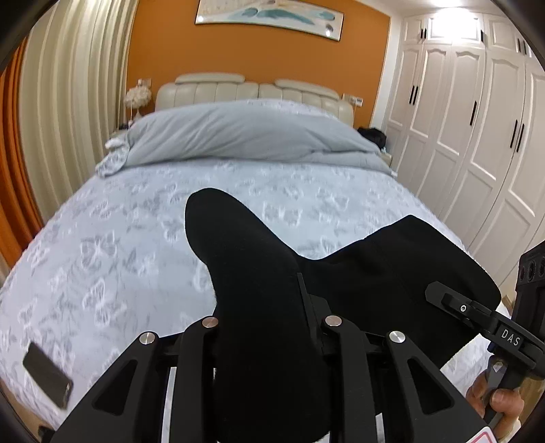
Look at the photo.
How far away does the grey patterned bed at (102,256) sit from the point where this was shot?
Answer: 39 centimetres
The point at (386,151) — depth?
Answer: 200 centimetres
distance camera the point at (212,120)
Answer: 83 centimetres
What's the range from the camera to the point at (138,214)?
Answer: 54 centimetres
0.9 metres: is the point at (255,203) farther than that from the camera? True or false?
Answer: false
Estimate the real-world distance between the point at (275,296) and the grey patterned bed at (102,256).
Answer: 52 centimetres
